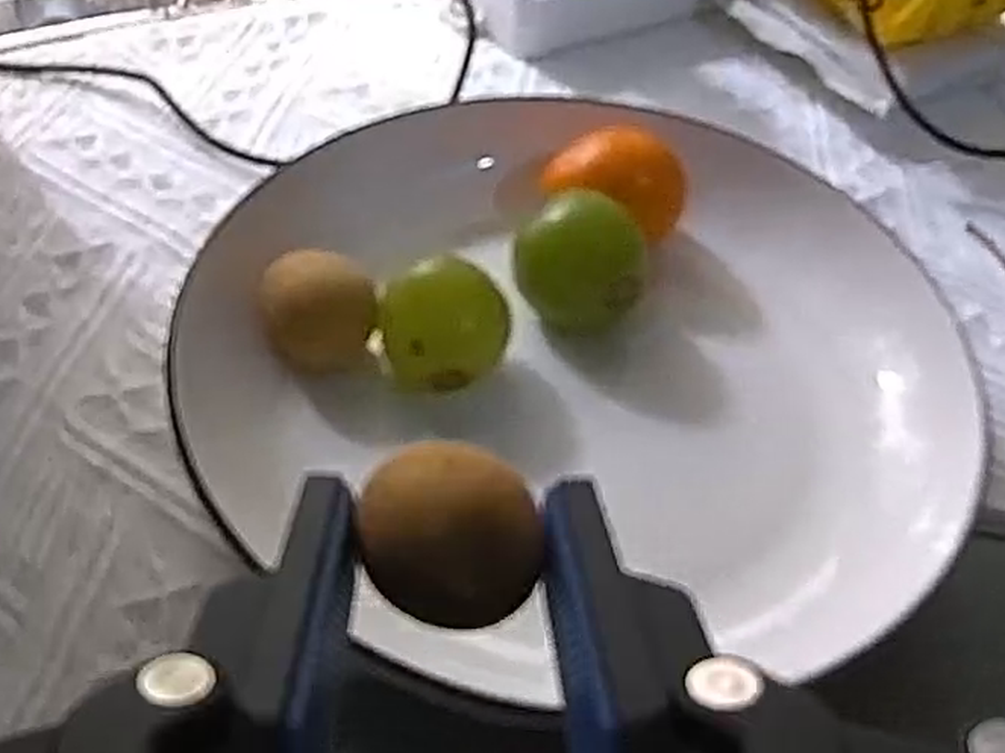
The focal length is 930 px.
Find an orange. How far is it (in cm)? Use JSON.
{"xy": [628, 164], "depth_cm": 22.6}
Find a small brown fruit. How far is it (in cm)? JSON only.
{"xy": [450, 532], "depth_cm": 10.8}
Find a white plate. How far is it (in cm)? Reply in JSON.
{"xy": [779, 431], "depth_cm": 20.1}
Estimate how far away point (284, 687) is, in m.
0.08
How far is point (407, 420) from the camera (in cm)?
19.9
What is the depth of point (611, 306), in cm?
20.8
